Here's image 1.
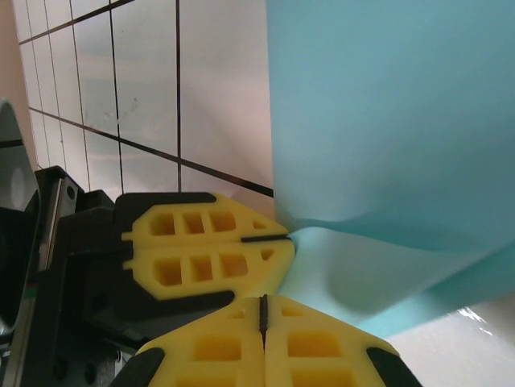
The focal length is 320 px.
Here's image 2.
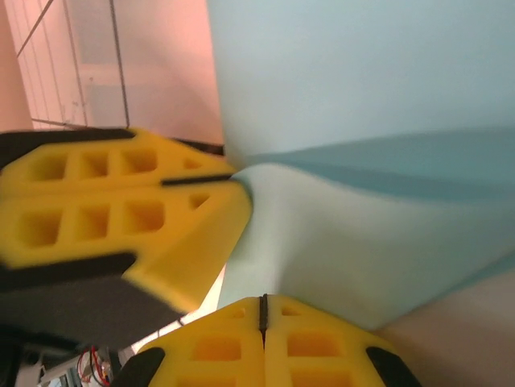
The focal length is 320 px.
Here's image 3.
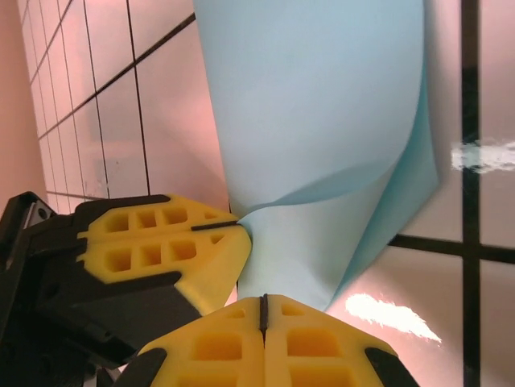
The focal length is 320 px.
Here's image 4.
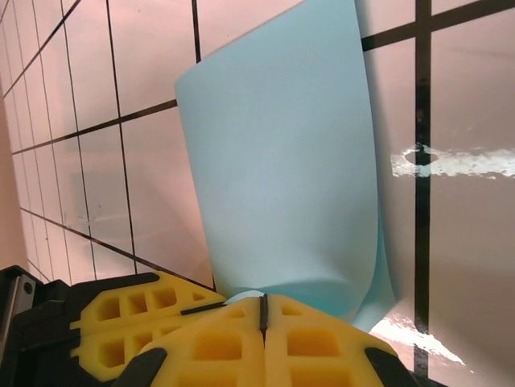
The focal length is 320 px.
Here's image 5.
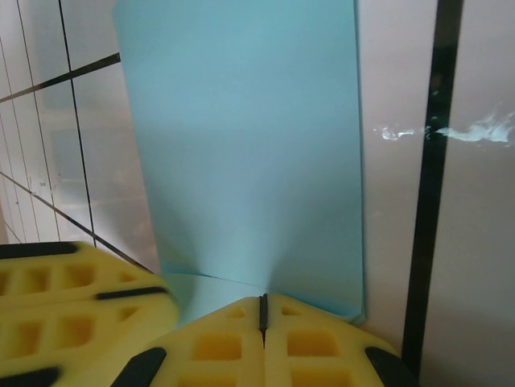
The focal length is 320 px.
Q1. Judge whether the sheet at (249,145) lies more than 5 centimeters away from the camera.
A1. Yes

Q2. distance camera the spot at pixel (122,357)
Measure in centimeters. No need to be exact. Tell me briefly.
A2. 9 centimeters.

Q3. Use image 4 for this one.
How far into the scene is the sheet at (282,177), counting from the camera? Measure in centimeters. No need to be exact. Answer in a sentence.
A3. Its depth is about 12 centimeters.

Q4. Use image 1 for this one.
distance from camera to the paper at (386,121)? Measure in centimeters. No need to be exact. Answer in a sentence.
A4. It's roughly 10 centimeters from the lens.

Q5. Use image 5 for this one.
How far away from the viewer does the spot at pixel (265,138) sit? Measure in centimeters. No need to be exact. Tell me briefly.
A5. Somewhere near 9 centimeters.

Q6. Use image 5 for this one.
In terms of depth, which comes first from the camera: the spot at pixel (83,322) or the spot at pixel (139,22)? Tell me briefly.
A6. Looks like the spot at pixel (83,322).

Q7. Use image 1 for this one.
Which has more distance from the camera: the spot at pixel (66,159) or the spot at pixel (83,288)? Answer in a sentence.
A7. My answer is the spot at pixel (66,159).

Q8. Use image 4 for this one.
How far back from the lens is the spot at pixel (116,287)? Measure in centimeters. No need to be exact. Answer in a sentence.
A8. The depth is 15 centimeters.

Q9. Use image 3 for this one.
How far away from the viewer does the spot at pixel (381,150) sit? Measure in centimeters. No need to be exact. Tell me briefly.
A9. 9 centimeters.

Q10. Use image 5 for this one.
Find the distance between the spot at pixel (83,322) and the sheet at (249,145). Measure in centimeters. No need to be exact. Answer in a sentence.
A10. I'd say 7 centimeters.

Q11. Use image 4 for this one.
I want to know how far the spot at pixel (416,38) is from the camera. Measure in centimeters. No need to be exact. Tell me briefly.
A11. Maybe 8 centimeters.

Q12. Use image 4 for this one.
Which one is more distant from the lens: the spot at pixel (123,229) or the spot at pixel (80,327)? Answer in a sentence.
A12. The spot at pixel (123,229) lies farther out.

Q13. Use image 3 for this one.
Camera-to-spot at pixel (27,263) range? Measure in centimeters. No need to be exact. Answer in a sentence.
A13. The spot at pixel (27,263) sits about 12 centimeters away.

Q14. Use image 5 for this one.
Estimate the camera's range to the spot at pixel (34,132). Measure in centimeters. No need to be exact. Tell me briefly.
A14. 28 centimeters.

